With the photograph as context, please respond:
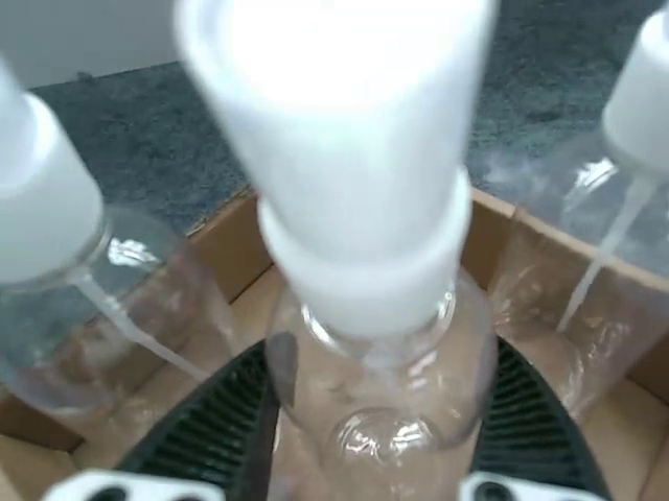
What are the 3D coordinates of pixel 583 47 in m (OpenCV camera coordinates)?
(0.142, -0.122, 0.284)

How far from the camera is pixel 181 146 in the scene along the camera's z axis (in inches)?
9.96

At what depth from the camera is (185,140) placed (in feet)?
0.839

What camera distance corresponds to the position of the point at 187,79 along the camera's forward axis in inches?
11.42

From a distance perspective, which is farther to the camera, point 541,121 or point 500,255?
point 541,121

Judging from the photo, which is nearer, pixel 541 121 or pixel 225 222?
pixel 225 222

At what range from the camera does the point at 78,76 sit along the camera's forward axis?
0.299 meters

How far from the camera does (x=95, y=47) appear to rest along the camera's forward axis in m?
0.295

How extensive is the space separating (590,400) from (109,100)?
0.957 feet

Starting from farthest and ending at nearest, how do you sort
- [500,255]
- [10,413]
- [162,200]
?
[162,200] > [500,255] > [10,413]

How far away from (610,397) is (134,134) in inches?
10.12

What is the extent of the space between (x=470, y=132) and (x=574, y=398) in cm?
14.3

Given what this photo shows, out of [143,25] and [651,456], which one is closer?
[651,456]

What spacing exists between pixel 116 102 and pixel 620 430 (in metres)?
0.297

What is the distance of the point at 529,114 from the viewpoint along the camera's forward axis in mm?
250

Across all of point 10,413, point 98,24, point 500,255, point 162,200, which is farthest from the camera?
point 98,24

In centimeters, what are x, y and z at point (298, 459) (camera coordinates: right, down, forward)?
(-1.6, 6.7, 15.2)

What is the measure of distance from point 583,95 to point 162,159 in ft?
0.748

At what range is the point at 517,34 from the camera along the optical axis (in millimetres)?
297

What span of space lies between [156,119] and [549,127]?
214 mm

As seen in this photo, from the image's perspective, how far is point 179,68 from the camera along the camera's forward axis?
0.298m

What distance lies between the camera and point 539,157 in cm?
23.0

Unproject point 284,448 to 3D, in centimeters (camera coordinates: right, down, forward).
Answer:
(-2.0, 6.4, 15.4)
